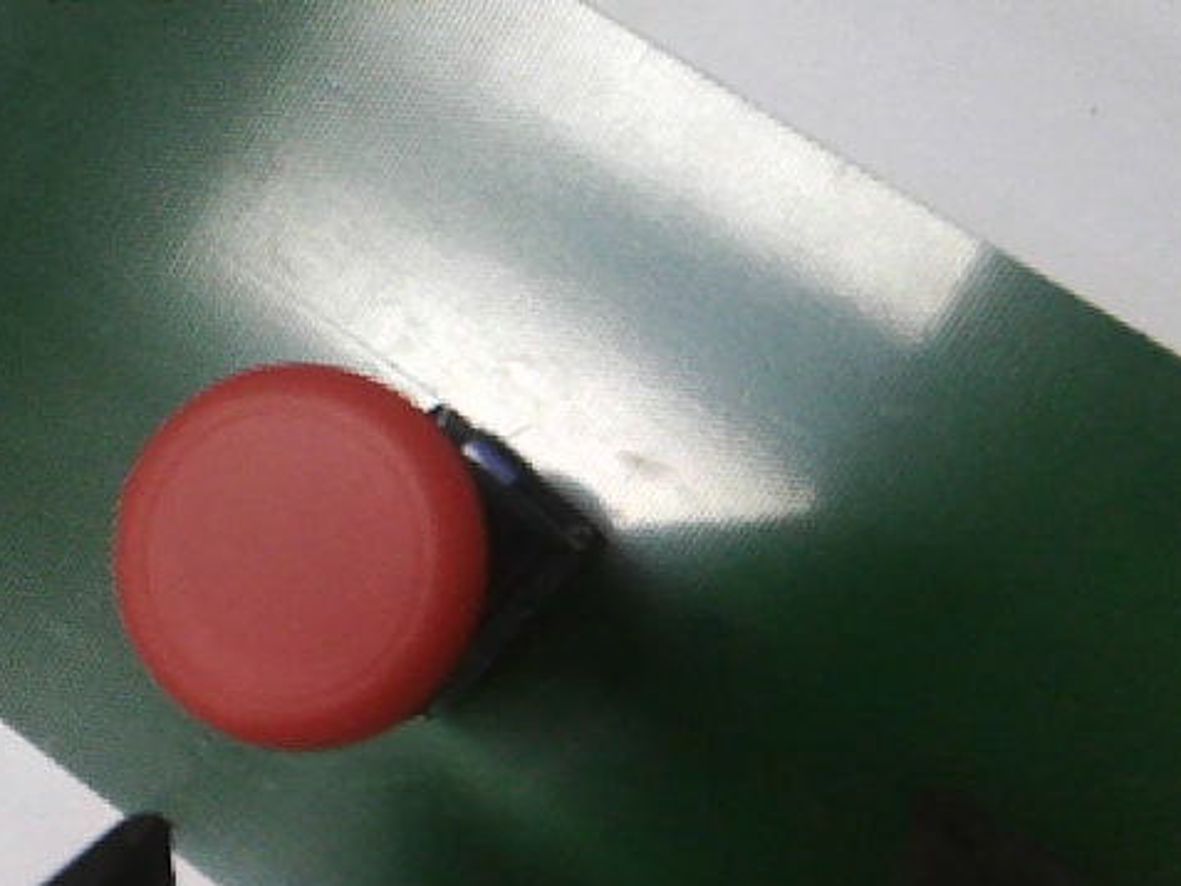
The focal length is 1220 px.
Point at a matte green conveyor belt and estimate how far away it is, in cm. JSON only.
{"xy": [949, 538], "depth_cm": 17.8}
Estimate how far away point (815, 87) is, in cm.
25.0
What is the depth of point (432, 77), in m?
0.19
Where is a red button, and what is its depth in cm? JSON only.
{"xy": [300, 533], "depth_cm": 10.0}
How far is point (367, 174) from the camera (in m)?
0.19
